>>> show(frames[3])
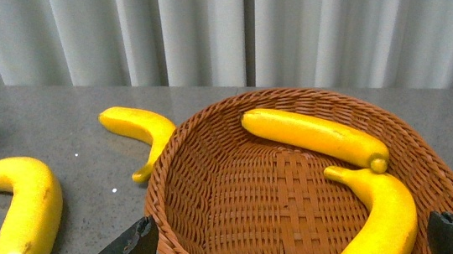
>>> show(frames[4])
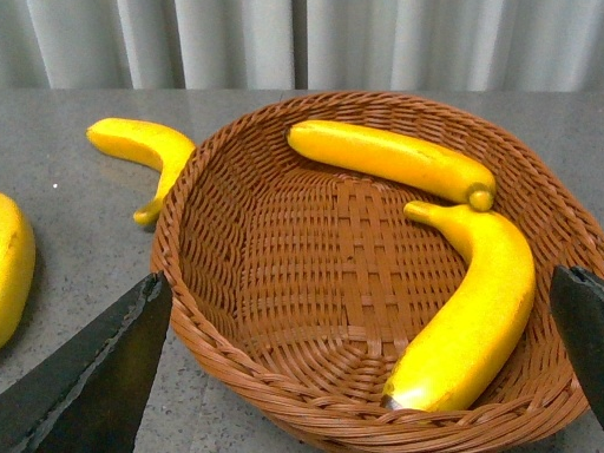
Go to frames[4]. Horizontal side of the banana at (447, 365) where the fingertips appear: left
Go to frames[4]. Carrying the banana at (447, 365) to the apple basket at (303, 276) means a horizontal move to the left in the frame.
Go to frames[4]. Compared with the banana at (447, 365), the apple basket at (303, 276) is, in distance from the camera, farther.
